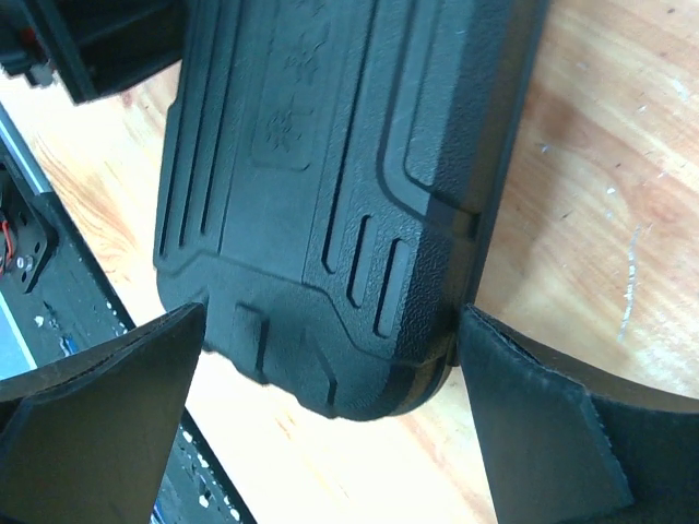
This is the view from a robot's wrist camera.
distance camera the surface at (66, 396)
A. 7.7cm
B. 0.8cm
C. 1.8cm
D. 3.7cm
A
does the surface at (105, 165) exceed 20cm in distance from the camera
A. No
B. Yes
B
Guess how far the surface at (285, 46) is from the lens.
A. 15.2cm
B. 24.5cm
A
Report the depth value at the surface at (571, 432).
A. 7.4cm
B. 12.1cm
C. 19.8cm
A
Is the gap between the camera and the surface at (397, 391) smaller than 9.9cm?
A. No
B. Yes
A
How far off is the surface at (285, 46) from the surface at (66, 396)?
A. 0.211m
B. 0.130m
B
